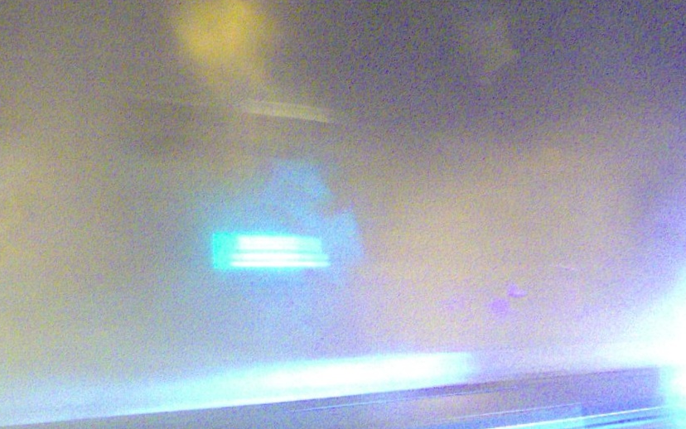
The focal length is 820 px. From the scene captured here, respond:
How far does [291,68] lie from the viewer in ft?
24.7

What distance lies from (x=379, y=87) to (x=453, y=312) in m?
2.43

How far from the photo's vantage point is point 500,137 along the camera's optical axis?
941 cm

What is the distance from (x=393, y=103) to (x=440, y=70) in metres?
0.71

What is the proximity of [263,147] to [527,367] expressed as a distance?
4.08m

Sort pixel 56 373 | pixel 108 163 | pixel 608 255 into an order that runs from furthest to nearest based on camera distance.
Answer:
pixel 608 255, pixel 108 163, pixel 56 373

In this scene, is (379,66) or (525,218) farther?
(525,218)

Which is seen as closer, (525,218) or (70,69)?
(70,69)

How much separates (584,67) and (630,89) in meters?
0.88

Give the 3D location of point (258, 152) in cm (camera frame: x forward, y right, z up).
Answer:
(742, -77, 54)

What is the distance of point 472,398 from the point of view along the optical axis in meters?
8.75

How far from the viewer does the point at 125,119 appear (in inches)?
259

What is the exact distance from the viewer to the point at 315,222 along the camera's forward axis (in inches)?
306

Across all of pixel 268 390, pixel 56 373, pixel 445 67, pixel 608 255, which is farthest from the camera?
pixel 608 255

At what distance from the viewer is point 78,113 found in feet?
20.7

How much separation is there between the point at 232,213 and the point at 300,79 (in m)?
1.37

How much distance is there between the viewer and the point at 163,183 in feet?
22.3

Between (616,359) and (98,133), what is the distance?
6.94 metres

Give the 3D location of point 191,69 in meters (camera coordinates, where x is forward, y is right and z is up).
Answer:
(6.91, -1.29, 1.19)

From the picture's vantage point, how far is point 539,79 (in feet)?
31.6

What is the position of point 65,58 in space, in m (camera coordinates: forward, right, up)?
(6.20, -2.17, 1.18)

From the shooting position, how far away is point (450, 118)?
347 inches

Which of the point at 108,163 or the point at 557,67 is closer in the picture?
the point at 108,163
